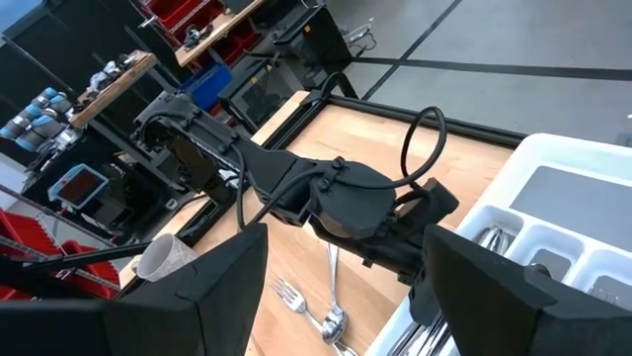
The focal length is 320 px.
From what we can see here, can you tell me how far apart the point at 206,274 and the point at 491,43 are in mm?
2453

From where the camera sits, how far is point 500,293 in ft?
0.227

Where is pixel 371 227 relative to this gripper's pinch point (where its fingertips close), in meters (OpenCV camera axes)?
(0.037, 0.024, 0.167)

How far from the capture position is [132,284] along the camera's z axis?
2.511 ft

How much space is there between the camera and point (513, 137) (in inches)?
19.11

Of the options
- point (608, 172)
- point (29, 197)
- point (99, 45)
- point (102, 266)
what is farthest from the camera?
point (99, 45)

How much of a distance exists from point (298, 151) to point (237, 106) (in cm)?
172.3

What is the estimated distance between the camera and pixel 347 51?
9.344 feet

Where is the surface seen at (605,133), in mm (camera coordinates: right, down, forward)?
(1198, -191, 1308)

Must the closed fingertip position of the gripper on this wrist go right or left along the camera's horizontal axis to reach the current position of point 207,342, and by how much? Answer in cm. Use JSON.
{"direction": "left", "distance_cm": 3.1}

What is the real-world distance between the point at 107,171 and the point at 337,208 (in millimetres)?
2754

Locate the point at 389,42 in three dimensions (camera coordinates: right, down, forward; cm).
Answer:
(63.3, -119.2, 276.4)

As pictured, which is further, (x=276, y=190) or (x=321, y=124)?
(x=321, y=124)

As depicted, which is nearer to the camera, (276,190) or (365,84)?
(276,190)

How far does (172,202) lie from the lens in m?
2.826

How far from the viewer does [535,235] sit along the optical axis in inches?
14.72

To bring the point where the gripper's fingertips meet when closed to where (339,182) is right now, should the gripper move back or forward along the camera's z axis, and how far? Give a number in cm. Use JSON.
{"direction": "forward", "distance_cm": 18.7}

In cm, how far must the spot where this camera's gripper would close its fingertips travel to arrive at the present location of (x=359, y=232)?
17.2

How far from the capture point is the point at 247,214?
0.744m

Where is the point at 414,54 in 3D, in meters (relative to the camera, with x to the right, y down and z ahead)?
(0.743, -0.947, 2.424)

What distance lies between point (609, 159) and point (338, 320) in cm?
39.9

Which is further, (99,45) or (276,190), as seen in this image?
(99,45)

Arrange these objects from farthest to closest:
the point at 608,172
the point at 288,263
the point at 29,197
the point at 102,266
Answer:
the point at 29,197 → the point at 102,266 → the point at 288,263 → the point at 608,172

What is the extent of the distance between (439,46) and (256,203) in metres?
2.143

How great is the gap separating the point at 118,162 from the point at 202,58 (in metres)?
1.275

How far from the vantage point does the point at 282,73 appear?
263.7 centimetres

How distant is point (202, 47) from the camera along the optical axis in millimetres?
2764
